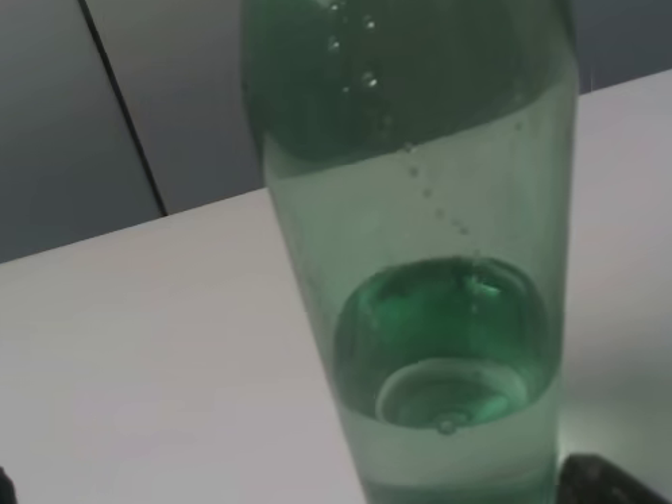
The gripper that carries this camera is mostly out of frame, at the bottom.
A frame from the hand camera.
Operator: How far do the arm's fingertips sit from the bottle in centimeters? Roughly is fine. Return JSON.
Robot: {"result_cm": 7}
